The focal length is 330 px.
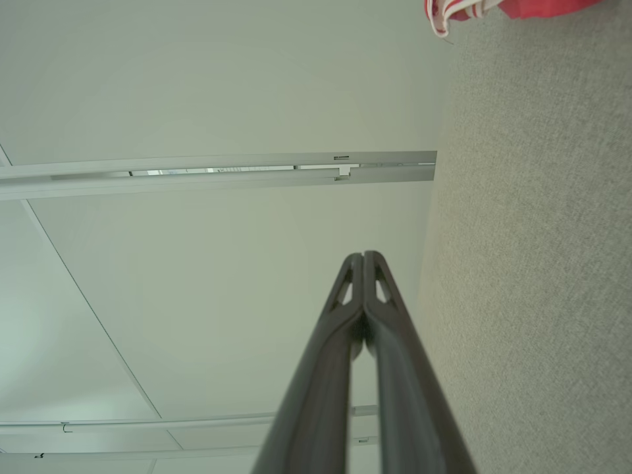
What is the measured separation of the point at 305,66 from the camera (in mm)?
628

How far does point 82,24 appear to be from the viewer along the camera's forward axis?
1.948 feet

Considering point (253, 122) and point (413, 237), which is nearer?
point (253, 122)

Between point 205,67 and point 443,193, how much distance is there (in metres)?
0.52

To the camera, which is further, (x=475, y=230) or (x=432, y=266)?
(x=432, y=266)

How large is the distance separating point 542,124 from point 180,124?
2.195 ft

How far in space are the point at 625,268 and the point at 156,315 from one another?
995mm

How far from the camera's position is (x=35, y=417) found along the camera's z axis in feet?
3.80

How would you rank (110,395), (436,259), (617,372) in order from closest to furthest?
(617,372), (436,259), (110,395)

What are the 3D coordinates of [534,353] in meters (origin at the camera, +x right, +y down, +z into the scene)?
(0.144, 0.077, 0.198)

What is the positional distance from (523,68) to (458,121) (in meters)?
0.12

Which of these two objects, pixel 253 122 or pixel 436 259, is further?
pixel 253 122

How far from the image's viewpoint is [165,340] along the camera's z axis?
97.4 centimetres

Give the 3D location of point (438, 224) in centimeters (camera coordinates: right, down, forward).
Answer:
(15.3, -1.5, 39.0)

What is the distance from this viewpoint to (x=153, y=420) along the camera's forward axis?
117.1cm

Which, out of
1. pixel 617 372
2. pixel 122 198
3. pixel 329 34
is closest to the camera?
pixel 617 372

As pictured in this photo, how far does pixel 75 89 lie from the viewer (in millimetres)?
651

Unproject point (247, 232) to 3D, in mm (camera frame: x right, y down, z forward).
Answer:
(-162, -12, 806)

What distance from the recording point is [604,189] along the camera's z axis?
0.454ft

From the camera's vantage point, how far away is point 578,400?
0.16 meters

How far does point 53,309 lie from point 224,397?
1.832 feet

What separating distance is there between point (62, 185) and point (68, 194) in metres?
0.02

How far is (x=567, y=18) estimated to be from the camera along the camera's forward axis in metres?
0.15
